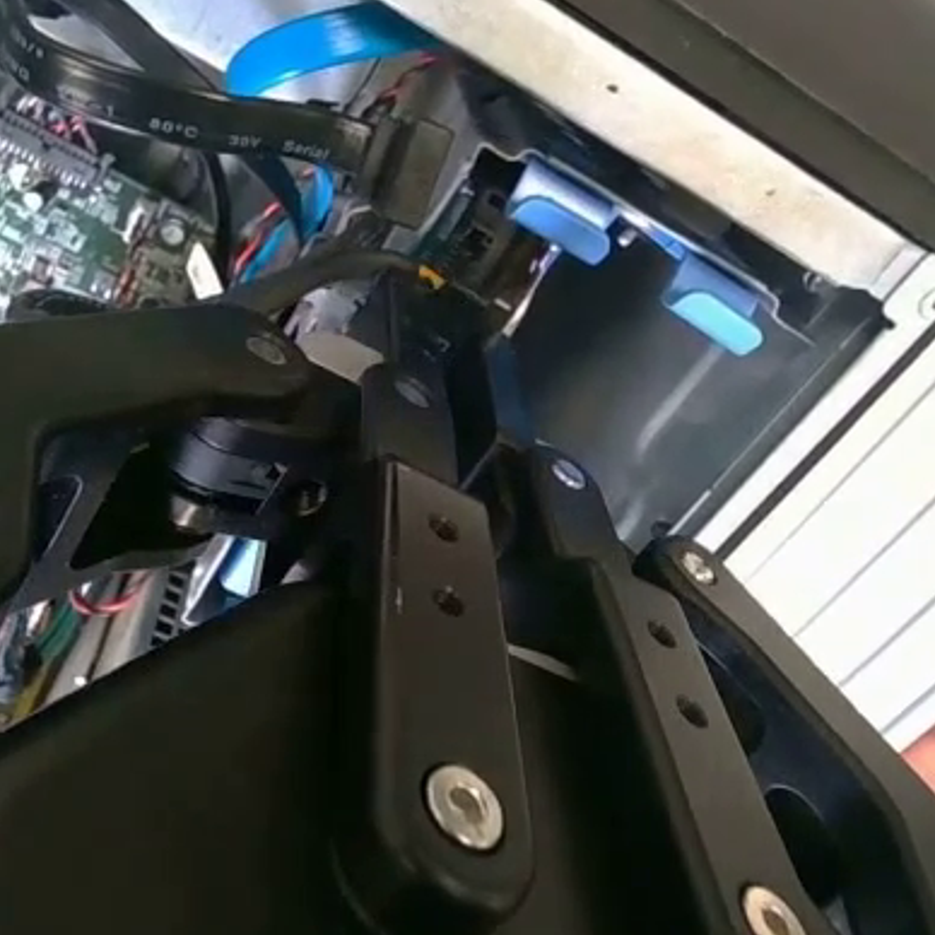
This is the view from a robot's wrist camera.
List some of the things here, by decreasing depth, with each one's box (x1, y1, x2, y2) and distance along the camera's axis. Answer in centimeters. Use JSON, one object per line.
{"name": "blue plastic latch", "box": [663, 253, 764, 357], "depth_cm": 14.8}
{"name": "blue plastic latch", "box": [508, 161, 617, 265], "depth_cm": 14.2}

